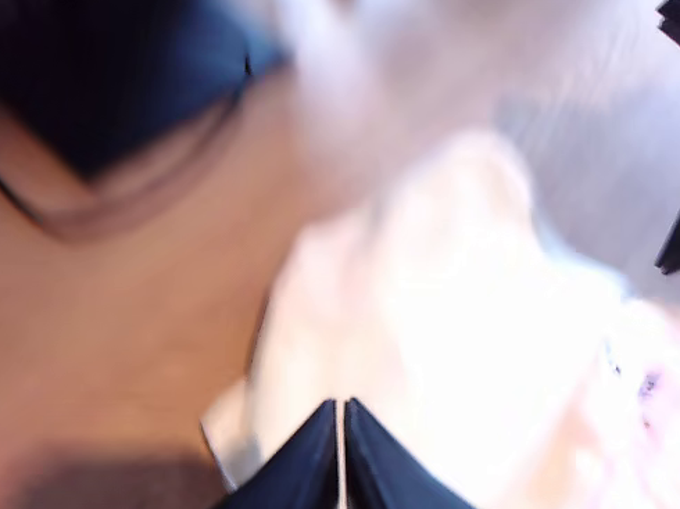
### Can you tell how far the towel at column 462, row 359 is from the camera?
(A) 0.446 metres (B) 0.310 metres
B

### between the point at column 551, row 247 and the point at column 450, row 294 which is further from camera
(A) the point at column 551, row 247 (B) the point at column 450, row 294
A

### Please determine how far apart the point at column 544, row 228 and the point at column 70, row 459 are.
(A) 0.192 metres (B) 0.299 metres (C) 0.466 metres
B

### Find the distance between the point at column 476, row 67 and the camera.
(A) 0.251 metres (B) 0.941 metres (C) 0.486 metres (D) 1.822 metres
C

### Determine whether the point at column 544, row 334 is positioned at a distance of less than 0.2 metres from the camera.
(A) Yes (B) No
B

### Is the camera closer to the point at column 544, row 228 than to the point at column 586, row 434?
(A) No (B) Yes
A

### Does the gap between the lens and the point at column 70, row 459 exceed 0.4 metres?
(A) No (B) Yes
A

